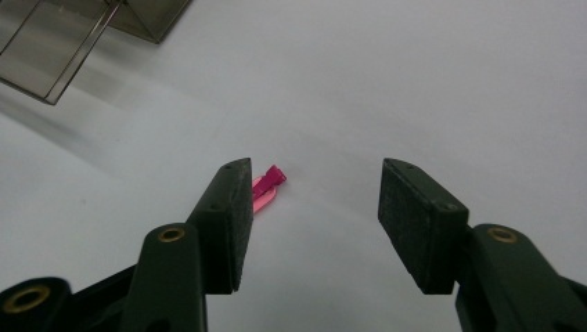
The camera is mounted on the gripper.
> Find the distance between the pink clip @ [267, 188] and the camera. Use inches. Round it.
6 inches.
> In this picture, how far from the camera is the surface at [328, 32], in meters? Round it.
0.19 meters.
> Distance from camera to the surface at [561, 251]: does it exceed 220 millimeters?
No.
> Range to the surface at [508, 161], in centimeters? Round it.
16 centimeters.
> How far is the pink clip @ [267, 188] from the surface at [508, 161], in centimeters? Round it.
13 centimeters.
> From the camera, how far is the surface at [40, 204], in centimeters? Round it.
18 centimeters.
